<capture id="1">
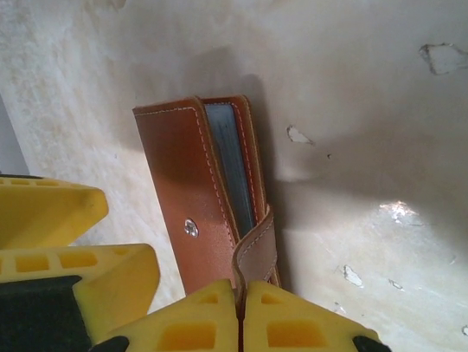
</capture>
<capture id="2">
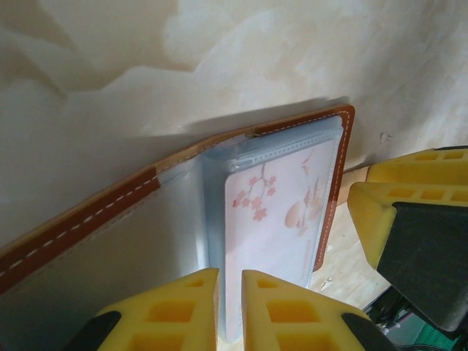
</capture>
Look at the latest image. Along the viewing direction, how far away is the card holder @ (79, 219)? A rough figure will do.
8 centimeters
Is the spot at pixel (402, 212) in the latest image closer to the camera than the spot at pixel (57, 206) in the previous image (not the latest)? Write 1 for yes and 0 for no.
1
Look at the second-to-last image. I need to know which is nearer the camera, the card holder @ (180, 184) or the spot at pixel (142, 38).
the card holder @ (180, 184)
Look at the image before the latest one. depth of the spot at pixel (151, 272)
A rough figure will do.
12 centimeters
